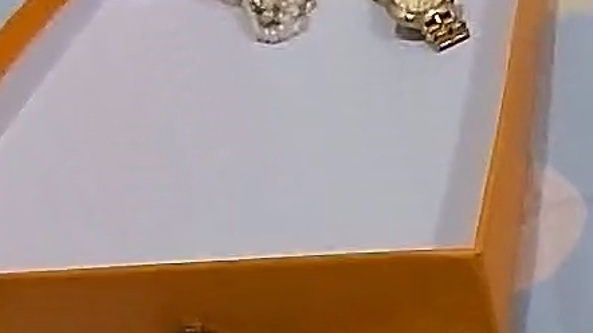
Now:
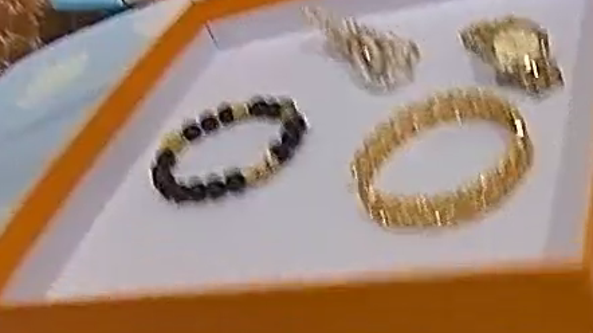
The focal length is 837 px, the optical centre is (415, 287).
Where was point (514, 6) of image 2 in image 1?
out of view
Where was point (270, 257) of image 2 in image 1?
[142, 228]
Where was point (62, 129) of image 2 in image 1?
out of view
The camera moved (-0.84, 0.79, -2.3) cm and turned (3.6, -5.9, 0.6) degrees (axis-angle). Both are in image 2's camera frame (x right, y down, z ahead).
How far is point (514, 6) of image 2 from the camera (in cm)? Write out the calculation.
Same point in image 1: out of view, so can't triangulate
Depth ≈ 32.1 cm
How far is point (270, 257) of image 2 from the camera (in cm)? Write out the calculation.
Same point in image 1: (142, 228)
Lens distortion: too large to triangulate
Depth ≈ 25.8 cm
